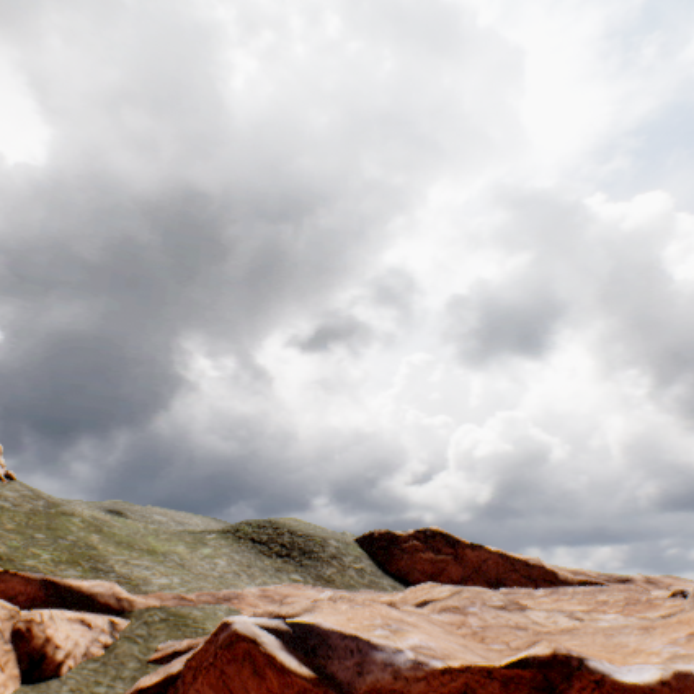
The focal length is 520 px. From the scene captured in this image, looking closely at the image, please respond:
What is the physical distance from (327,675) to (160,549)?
127ft

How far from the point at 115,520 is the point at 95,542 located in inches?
544

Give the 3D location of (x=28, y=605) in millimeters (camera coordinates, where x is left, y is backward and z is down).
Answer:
(18246, -30100, 14588)

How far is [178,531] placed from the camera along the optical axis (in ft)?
210

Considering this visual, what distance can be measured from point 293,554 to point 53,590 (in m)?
29.8

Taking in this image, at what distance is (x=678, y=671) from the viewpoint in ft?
52.9

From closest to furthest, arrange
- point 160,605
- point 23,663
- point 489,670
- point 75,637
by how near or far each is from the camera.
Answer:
point 489,670
point 23,663
point 75,637
point 160,605

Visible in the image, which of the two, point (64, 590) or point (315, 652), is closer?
point (315, 652)

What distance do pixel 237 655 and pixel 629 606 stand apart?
33581 millimetres

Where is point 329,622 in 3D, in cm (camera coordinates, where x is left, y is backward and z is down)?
(76, -2002, 999)

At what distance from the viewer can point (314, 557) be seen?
5736cm

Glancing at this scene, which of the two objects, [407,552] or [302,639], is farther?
[407,552]

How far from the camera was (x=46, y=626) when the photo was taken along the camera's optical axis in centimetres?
2638

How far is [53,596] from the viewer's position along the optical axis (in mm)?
31028

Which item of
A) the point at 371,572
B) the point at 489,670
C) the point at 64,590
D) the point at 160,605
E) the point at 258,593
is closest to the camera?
the point at 489,670

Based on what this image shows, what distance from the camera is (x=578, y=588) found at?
153 ft

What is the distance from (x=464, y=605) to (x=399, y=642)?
939 centimetres

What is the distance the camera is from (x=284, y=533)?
62.7m

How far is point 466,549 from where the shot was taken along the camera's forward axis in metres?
62.9

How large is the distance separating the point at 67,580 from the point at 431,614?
72.6 ft

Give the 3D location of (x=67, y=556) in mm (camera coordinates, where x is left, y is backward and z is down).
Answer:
(22615, -42346, 16673)

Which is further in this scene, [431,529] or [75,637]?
[431,529]

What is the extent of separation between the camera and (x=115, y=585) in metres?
33.9
